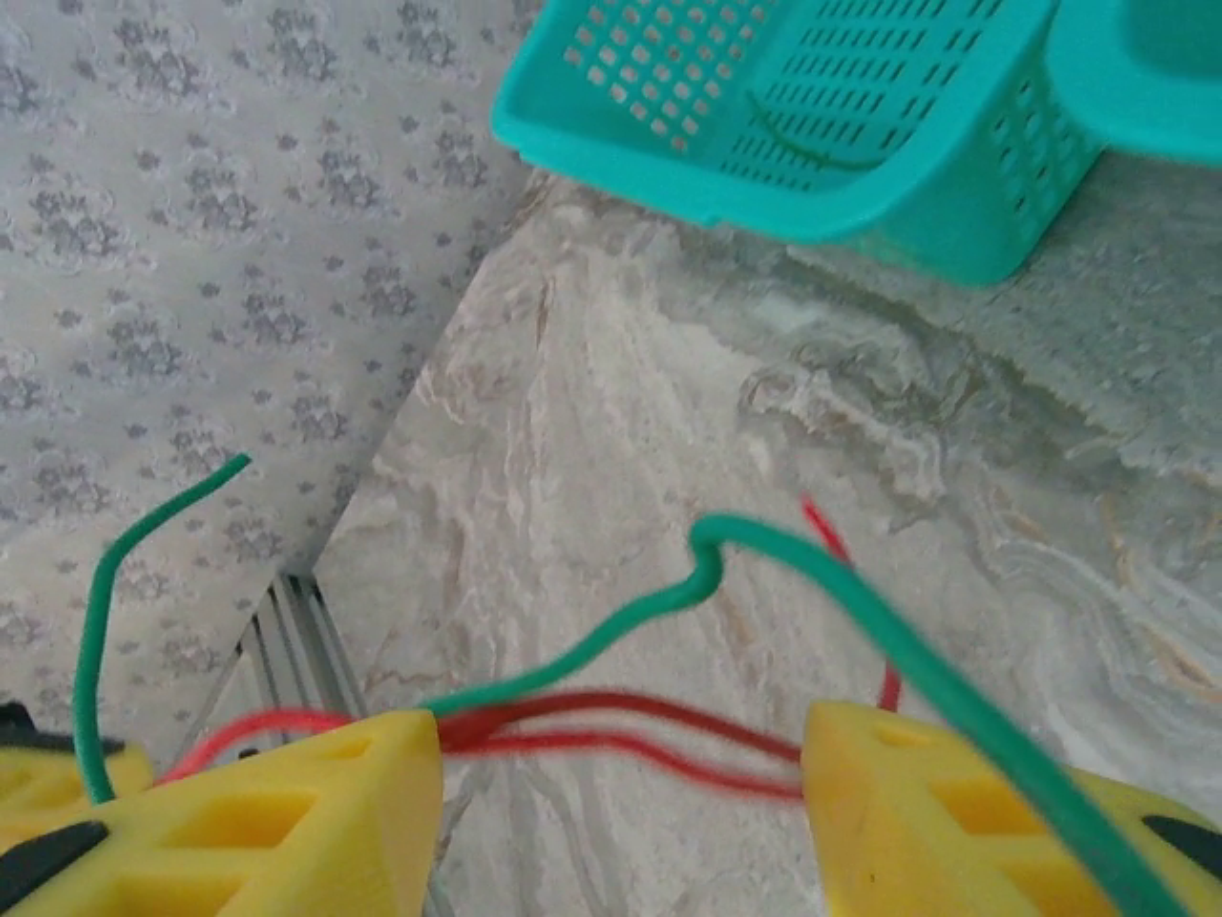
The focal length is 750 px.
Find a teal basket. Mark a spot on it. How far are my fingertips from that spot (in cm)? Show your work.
Where the fingertips would meet: pixel (622, 741), depth ~ 9.3 cm
Teal basket: pixel (902, 115), depth ~ 30.8 cm
Forward = object depth - fingertip depth = 30.8 - 9.3 = 21.5 cm
Right of the fingertips ~ 11.9 cm
Down from the fingertips ~ -17.9 cm
Distance = sqrt(forward**2 + right**2 + down**2) = sqrt(21.5**2 + 11.9**2 + (-17.9)**2) = 30.4 cm
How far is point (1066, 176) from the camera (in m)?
0.230
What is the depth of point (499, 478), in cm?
43.5
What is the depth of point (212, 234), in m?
0.507
